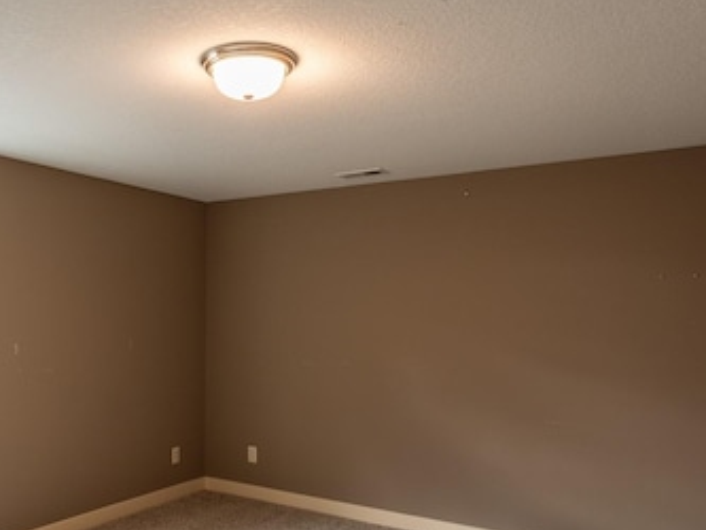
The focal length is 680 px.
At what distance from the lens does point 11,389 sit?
3.55 metres

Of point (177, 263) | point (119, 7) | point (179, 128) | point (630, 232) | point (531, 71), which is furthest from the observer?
point (177, 263)

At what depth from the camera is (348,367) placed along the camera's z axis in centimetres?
464

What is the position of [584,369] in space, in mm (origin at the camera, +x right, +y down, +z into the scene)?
(1245, 592, 4009)

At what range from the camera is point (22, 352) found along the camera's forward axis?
143 inches

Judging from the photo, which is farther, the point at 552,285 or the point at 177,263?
the point at 177,263

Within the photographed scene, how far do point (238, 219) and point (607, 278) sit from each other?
2.50m

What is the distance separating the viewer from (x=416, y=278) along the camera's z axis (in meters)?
4.49

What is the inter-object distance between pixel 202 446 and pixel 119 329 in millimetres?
1272

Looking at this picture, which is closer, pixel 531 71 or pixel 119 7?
pixel 119 7

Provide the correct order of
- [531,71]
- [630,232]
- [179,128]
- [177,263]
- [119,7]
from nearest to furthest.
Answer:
[119,7] → [531,71] → [179,128] → [630,232] → [177,263]

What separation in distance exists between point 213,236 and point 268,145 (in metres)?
1.77

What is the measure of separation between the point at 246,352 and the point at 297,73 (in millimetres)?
2846

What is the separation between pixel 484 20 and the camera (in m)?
2.18

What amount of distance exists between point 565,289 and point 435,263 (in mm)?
762

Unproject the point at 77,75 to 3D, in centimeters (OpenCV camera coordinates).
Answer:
(-100, -69, 242)

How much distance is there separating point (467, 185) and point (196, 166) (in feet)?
5.39

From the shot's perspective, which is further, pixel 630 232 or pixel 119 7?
pixel 630 232

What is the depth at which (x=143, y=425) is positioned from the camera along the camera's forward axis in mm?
4468

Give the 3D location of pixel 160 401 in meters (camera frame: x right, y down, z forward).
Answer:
(-1.37, 0.97, 4.64)

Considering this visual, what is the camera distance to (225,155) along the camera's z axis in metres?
3.75

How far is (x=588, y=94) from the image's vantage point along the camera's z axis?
293cm

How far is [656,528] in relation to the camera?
377cm
